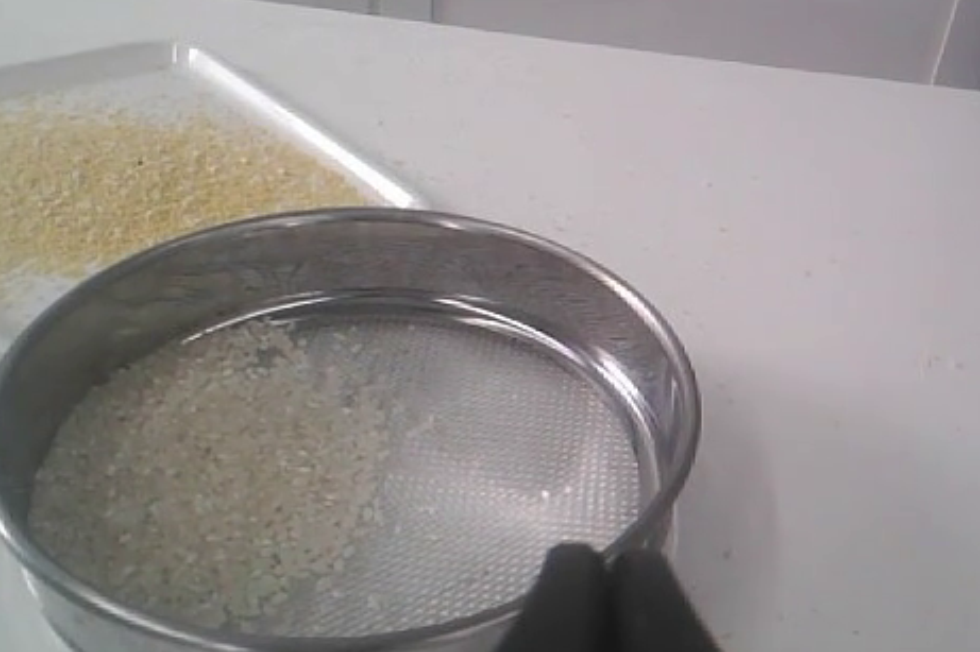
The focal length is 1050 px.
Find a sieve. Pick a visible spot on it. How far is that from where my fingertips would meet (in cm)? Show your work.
Where the fingertips would meet: pixel (604, 631), depth ≈ 12.0 cm
Sieve: pixel (541, 387), depth ≈ 40.6 cm
Ahead = object depth - fingertip depth = 40.6 - 12.0 = 28.6 cm
Right of the fingertips ≈ -2.6 cm
Down from the fingertips ≈ -1.9 cm
Straight-line distance = sqrt(ahead^2 + right^2 + down^2) = sqrt(28.6^2 + (-2.6)^2 + (-1.9)^2) = 28.8 cm
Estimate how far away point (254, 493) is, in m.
0.346
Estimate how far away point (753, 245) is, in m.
0.513
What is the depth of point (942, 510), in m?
0.377
